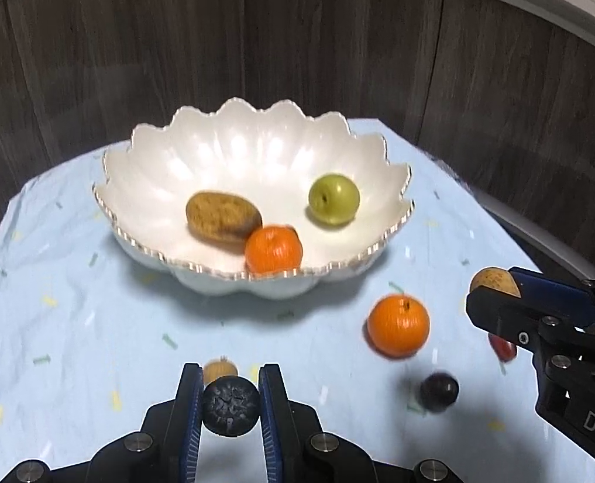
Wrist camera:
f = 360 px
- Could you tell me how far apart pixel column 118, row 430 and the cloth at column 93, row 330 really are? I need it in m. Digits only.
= 0.085
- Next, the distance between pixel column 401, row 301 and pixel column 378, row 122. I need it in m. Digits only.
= 0.381
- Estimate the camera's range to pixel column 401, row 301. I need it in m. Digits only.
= 0.247
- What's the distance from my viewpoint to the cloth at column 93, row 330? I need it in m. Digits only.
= 0.234
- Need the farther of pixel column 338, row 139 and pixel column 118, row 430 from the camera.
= pixel column 338, row 139
